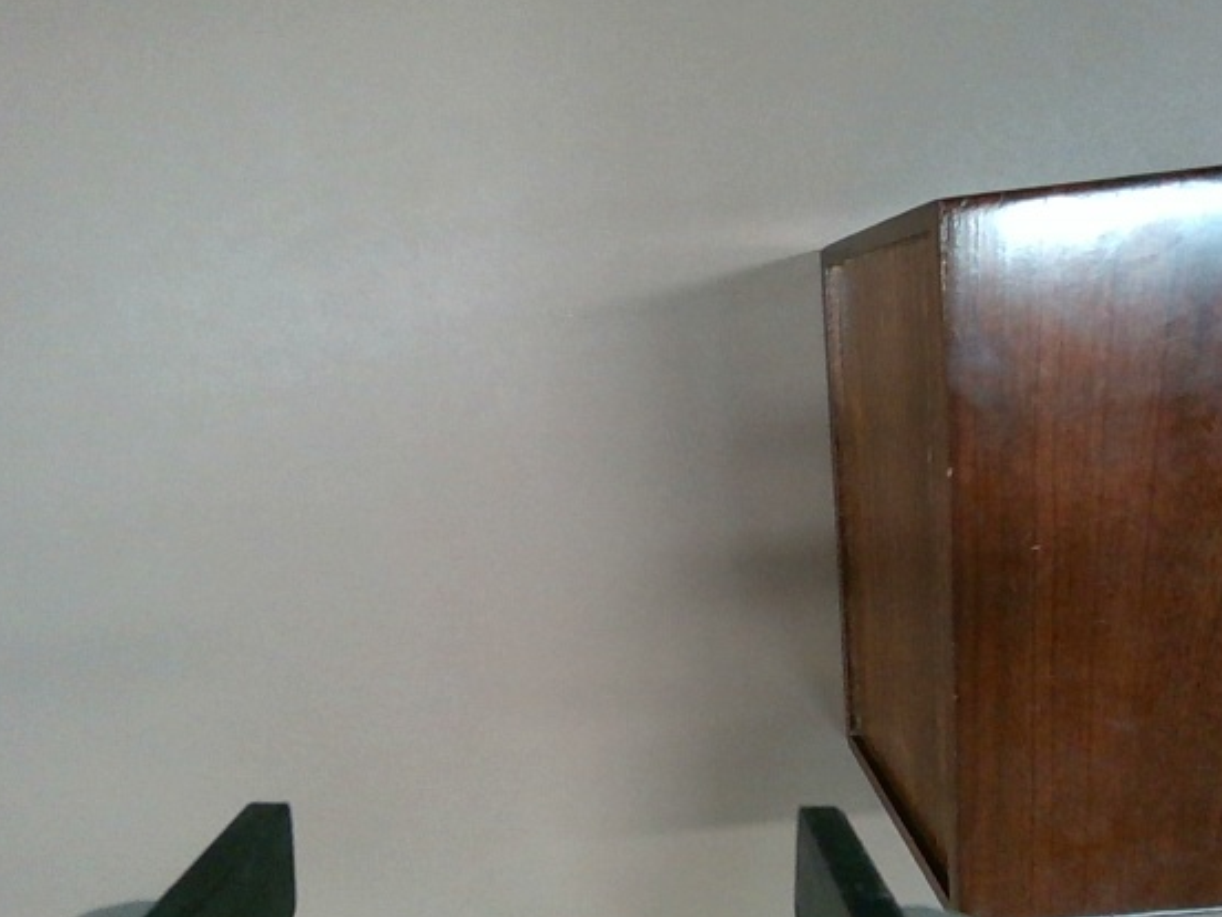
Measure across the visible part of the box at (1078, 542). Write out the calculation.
Physical size ≈ 33.6 cm
Edge pixels: (1058, 189), (1099, 914)
Size in pixels = sqrt((1099 - 1058)^2 + (914 - 189)^2) = 726 px
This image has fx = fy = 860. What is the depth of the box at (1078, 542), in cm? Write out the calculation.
Distance = focal length * physical size / size in pixels = 860 * 33.6 / 726 = 39.8 cm
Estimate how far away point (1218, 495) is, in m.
0.370
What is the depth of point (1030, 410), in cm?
36.4
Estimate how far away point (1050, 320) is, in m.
0.356
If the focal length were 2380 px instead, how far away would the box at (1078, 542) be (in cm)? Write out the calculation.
Distance = focal length * physical size / size in pixels = 2380 * 33.6 / 726 = 110.1 cm
